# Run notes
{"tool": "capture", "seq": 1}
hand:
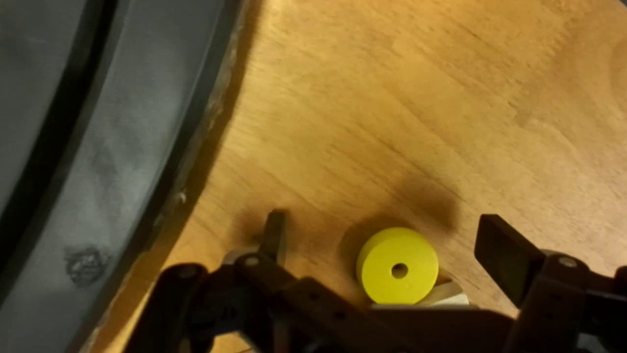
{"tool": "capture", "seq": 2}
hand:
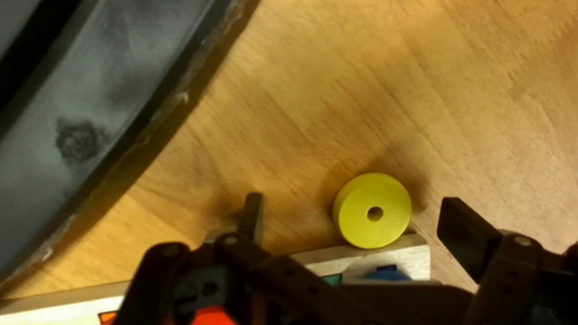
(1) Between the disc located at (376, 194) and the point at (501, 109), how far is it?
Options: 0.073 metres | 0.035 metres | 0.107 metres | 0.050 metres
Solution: 0.073 metres
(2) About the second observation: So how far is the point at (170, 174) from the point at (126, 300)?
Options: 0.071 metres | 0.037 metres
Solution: 0.071 metres
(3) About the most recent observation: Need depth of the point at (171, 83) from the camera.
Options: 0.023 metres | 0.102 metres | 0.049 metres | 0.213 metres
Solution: 0.102 metres
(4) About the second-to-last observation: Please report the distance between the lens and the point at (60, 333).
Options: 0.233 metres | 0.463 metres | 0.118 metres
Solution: 0.118 metres
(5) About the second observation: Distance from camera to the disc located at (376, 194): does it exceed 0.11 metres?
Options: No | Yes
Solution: Yes
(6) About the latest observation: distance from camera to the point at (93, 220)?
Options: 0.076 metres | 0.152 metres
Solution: 0.152 metres
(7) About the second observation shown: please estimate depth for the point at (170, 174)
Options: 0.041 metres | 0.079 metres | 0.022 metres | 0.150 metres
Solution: 0.150 metres
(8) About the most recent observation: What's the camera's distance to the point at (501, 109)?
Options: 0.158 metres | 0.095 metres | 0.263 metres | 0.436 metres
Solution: 0.158 metres
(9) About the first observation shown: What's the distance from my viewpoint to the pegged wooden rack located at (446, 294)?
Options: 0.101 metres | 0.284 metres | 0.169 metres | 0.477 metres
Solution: 0.169 metres
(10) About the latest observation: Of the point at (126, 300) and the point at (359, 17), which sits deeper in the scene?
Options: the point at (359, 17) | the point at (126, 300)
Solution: the point at (359, 17)
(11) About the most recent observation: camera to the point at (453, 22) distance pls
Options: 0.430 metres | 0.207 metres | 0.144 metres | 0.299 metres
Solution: 0.144 metres
